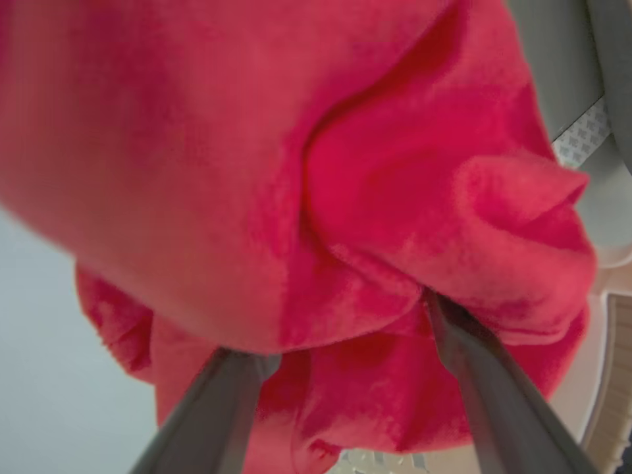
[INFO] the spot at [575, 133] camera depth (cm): 24.7
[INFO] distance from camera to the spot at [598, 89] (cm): 23.9
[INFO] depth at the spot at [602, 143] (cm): 25.7
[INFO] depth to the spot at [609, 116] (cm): 24.2
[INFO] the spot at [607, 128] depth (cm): 25.1
